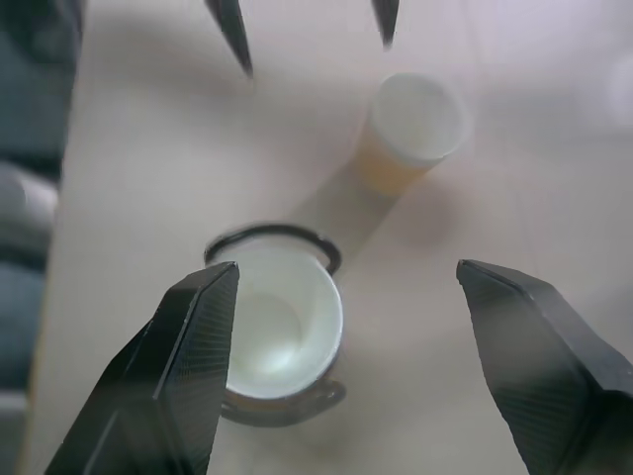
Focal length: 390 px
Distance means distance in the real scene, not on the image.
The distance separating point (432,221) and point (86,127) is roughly 0.30 meters.
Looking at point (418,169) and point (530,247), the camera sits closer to point (418,169).
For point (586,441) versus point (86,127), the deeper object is point (86,127).
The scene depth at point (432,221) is 0.34 meters.
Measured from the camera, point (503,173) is 0.38 meters away.
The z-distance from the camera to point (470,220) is 0.35 meters.
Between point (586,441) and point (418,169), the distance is 0.24 meters.
